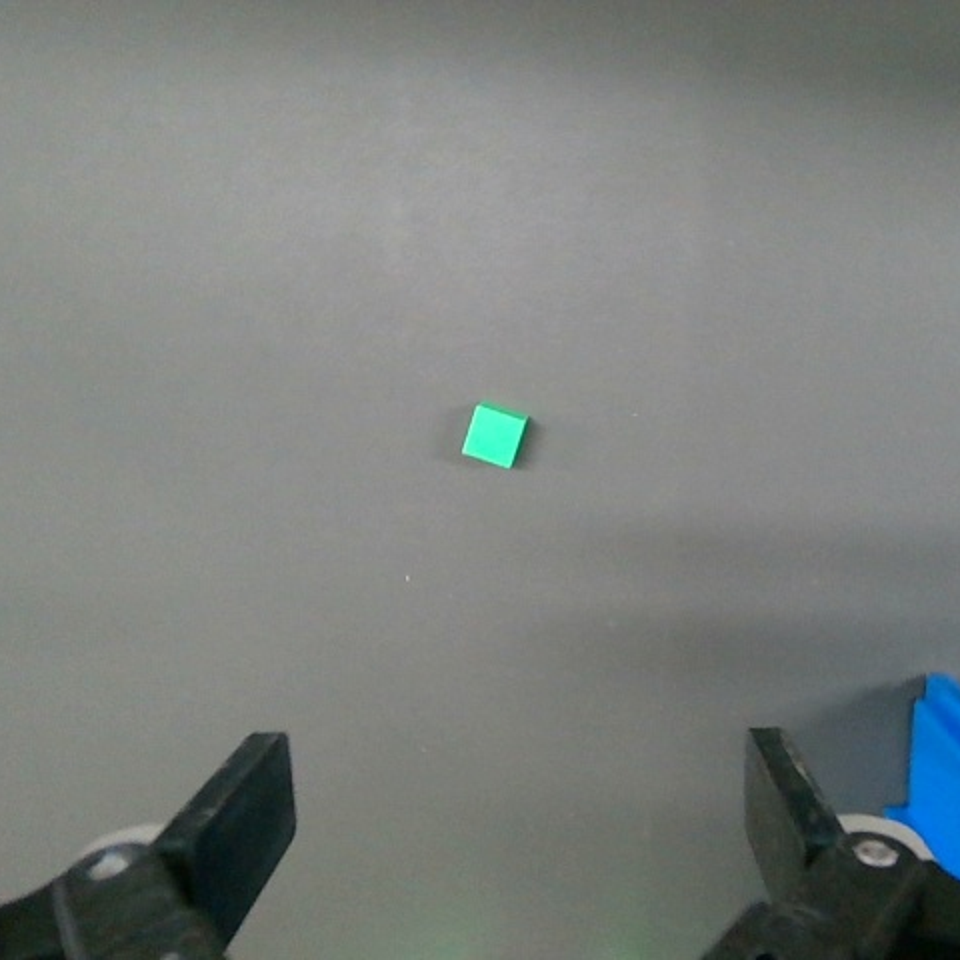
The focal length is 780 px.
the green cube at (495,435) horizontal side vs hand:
left
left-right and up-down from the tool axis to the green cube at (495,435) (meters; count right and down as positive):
[-0.042, -0.066]
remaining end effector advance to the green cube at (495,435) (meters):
0.380
